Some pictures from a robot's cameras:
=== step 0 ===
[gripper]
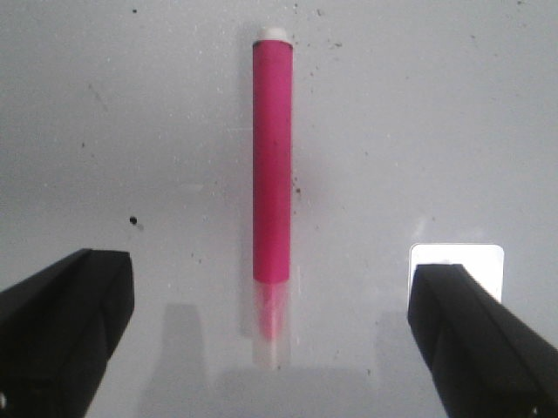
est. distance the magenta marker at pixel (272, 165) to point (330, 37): 0.059 m
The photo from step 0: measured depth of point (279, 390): 0.187 m
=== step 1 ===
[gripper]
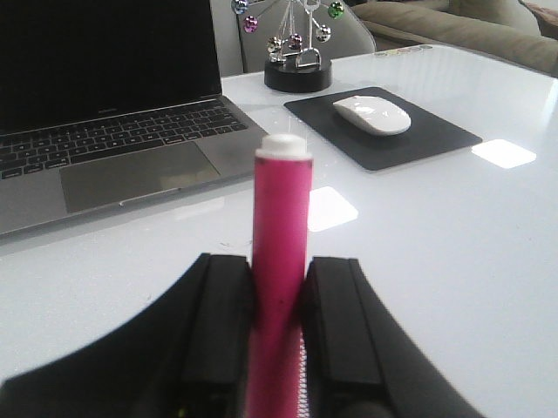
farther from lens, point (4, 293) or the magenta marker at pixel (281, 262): point (4, 293)
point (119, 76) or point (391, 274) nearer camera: point (391, 274)
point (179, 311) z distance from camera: 0.087 m
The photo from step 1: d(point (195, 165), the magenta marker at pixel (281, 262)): 0.343 m
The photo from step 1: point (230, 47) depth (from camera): 0.860 m
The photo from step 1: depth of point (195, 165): 0.435 m
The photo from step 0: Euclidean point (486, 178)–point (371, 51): 0.072 m
